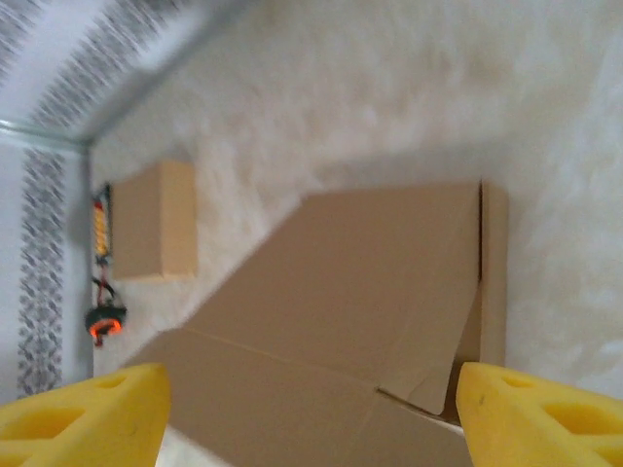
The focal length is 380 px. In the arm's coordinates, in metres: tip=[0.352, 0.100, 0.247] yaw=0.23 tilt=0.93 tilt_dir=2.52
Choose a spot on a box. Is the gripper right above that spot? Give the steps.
Box: pixel (323, 357)
Going straight down, the gripper lands at: (529, 337)
Error right in the image: about -0.046 m
Error up in the image: about -0.003 m
Image right, in the arm's axes = (cos(yaw), sin(yaw)) = (cos(0.23), sin(0.23)) = (0.974, 0.228)
Image up, in the arm's axes = (-sin(yaw), cos(yaw)) = (-0.228, 0.974)
Move = error right * image right + error up * image up = -0.046 * (0.974, 0.228) + (-0.003) * (-0.228, 0.974) = (-0.044, -0.013) m
New position = tip + move = (0.352, 0.100) + (-0.044, -0.013) = (0.308, 0.087) m
Length of the move = sqrt((-0.044)^2 + (-0.013)^2) = 0.046 m
Lined up (within 0.02 m)? 0.046 >= 0.02, so no
